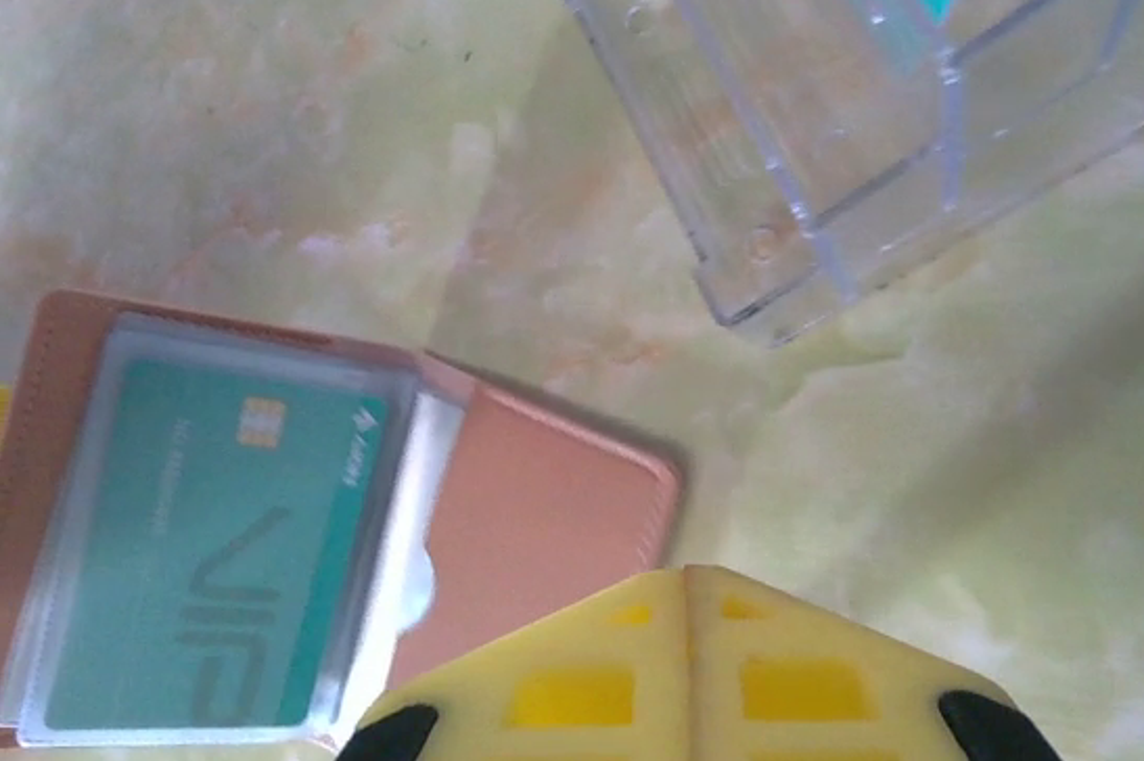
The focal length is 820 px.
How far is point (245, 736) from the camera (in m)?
0.19
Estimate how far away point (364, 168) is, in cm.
22.5
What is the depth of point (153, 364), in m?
0.17
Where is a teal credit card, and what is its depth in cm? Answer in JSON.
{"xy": [235, 475], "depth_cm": 18.3}
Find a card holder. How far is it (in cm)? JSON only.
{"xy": [258, 523], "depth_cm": 18.7}
